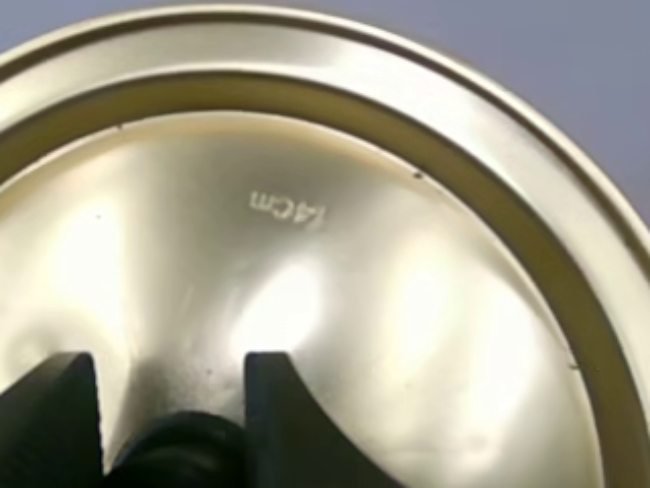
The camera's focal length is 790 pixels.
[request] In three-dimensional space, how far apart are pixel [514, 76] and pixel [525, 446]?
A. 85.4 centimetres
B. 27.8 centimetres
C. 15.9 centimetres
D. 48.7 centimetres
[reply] B. 27.8 centimetres
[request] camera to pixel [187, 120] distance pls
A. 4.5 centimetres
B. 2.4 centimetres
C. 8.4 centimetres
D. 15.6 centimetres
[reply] D. 15.6 centimetres
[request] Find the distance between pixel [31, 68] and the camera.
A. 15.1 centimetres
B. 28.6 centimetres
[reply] A. 15.1 centimetres
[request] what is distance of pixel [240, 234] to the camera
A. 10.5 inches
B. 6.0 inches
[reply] B. 6.0 inches
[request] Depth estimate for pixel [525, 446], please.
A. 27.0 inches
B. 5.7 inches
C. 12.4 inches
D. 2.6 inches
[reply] B. 5.7 inches
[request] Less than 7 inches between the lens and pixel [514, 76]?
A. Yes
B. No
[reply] B. No
